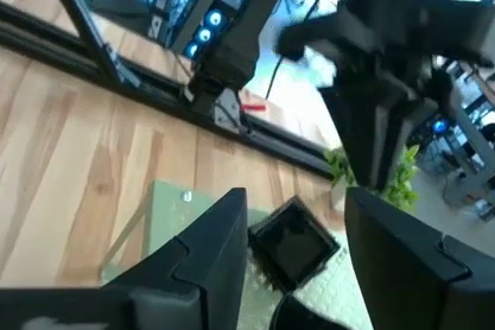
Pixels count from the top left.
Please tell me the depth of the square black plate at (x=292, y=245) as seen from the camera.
approx. 32.8 centimetres
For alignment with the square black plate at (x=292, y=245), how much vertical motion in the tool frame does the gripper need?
down: 13.9 centimetres
